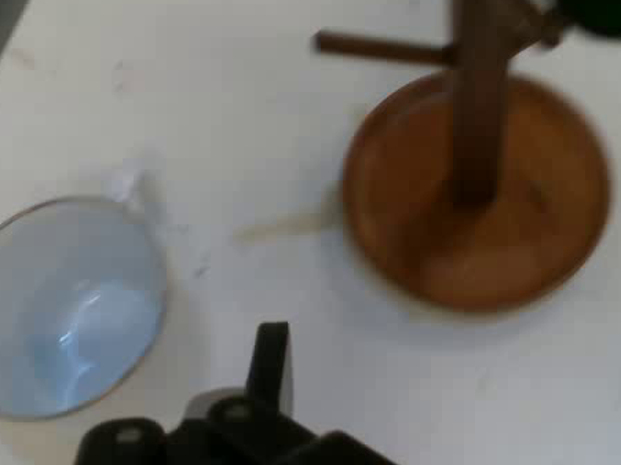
<question>camera to the white mug at <55, 307> distance pls</question>
<answer>Maybe 48.4 centimeters.</answer>
<question>The surface at <219, 18> and the surface at <373, 146>: which of them is farther from the lens?</question>
<answer>The surface at <219, 18> is deeper.</answer>
<question>What's the camera depth reading for the surface at <310, 330>?</question>
<answer>It's roughly 46.8 centimeters from the lens.</answer>
<question>What's the z-distance of the surface at <240, 204> from the camera?</question>
<answer>Maybe 51.0 centimeters.</answer>
<question>What depth does the camera see the surface at <495, 279> at?</question>
<answer>The depth is 45.3 centimeters.</answer>
<question>distance camera the surface at <554, 135></question>
<answer>Roughly 47.7 centimeters from the viewpoint.</answer>
<question>Where along the depth axis is the surface at <240, 260>, counting from the camera?</question>
<answer>It's roughly 49.3 centimeters from the lens.</answer>
